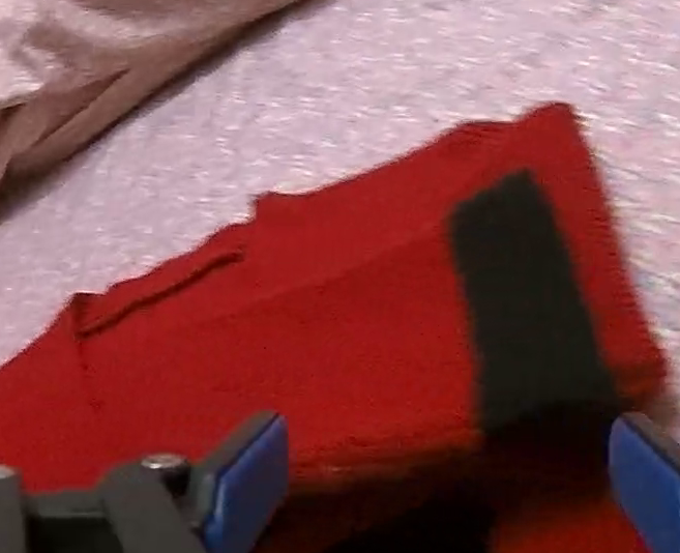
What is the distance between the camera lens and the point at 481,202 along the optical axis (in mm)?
277

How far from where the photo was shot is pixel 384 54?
0.519m

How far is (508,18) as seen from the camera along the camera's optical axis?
0.464 m

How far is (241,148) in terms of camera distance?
0.529 meters

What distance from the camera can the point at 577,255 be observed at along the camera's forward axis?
260mm

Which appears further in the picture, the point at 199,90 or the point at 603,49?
the point at 199,90

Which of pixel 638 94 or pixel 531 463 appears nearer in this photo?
pixel 531 463

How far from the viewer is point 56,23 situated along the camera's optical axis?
25.09 inches

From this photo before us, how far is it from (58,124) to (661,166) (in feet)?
1.841

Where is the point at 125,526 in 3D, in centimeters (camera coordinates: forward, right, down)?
(8.2, -2.5, 2.8)

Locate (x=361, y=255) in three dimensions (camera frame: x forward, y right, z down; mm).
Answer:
(345, 10, -10)

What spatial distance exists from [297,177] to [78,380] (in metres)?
0.177

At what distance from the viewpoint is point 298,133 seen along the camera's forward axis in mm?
504

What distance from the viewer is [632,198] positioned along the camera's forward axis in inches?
11.69

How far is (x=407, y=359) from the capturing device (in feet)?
0.803

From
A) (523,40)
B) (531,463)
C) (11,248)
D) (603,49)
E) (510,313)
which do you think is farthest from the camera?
(11,248)

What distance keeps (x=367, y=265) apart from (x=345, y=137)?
19.0 cm

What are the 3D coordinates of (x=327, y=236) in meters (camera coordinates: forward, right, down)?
(0.372, -0.006, -0.019)

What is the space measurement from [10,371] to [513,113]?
0.342 metres

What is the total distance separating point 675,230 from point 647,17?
172 millimetres

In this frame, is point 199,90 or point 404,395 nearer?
point 404,395

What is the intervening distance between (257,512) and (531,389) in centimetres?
11.2

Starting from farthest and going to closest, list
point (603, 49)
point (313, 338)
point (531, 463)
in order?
point (603, 49) > point (313, 338) > point (531, 463)
